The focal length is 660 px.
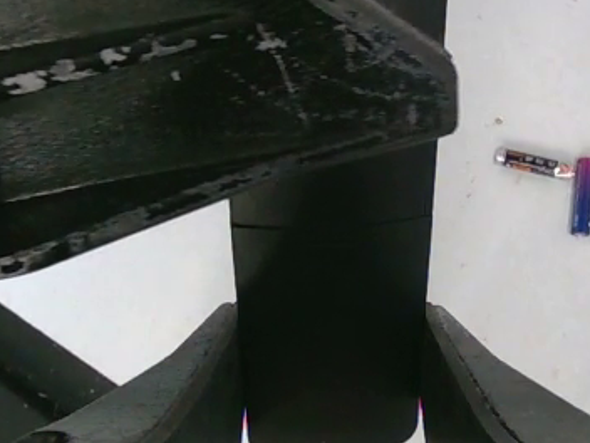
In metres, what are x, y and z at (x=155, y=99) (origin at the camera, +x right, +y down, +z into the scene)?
(-0.019, -0.017, 0.093)

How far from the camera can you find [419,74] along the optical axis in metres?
0.097

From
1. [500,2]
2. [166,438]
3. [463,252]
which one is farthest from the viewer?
[500,2]

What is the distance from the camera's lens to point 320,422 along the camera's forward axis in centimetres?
13.9

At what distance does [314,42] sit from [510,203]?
29.5cm

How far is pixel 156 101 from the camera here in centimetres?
9.3

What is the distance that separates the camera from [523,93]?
1.227 ft

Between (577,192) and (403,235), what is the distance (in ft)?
0.858

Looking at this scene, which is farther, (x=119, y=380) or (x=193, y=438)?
(x=119, y=380)

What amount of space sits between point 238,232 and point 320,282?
1.8 cm

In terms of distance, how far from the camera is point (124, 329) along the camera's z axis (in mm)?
411

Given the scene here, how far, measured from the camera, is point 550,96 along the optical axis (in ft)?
1.212

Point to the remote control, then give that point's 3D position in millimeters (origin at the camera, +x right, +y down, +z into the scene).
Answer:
(332, 276), at (7, 10, 125)

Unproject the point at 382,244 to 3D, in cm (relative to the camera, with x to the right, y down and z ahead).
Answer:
(1.7, 0.4, 12.3)

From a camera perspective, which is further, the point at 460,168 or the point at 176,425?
the point at 460,168

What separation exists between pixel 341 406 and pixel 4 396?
349 millimetres

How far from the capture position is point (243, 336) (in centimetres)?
13.2

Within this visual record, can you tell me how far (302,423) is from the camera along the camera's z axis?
0.139m
